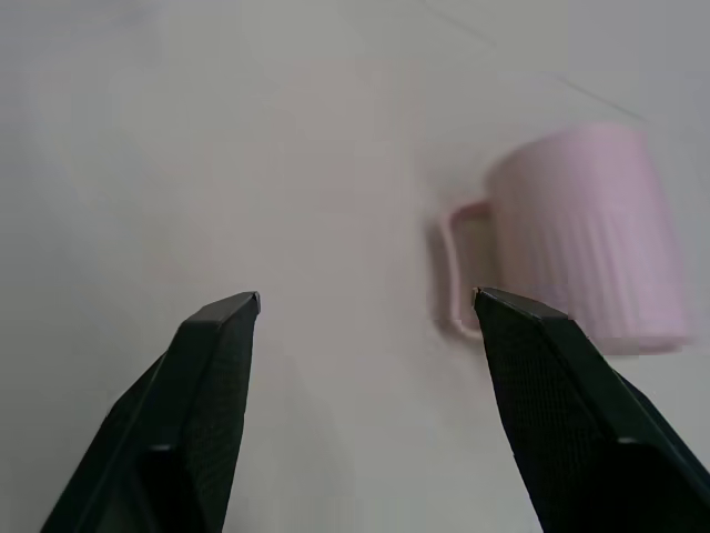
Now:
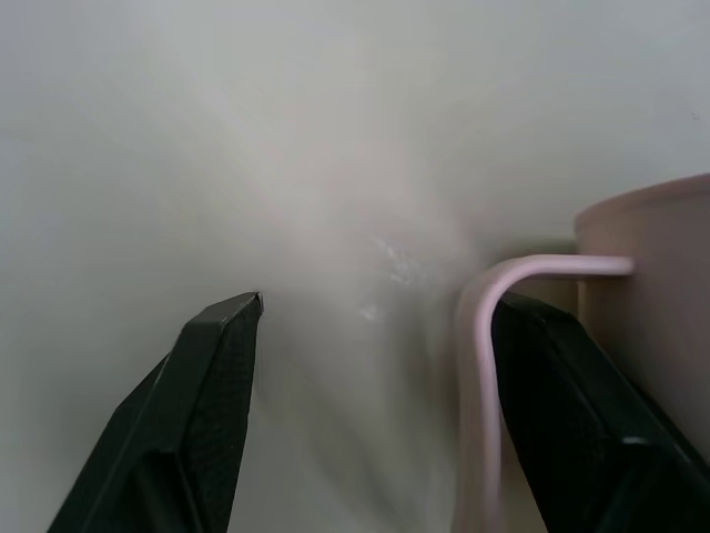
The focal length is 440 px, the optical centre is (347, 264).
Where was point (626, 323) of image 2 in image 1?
[518, 180]
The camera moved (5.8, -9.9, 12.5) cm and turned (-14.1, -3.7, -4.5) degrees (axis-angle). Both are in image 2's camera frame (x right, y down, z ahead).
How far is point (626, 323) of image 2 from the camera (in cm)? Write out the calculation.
Same point in image 1: (518, 180)
Lens distortion: small
With the camera's turn undone = (518, 180) rotated by (14.1, 3.7, 4.5) degrees = (578, 72)
Shift in y = 72 - 323 = -251 px
Pixels from centre = 72 - 264 = -192 px
Depth = (focal length * move down - pixels from centre * move ahead) / shift = (440 * (-9.9) - (-192) * 12.5) / (-251) = (-4356 - (-2400)) / (-251) = -1956 / (-251) = 7.8 cm
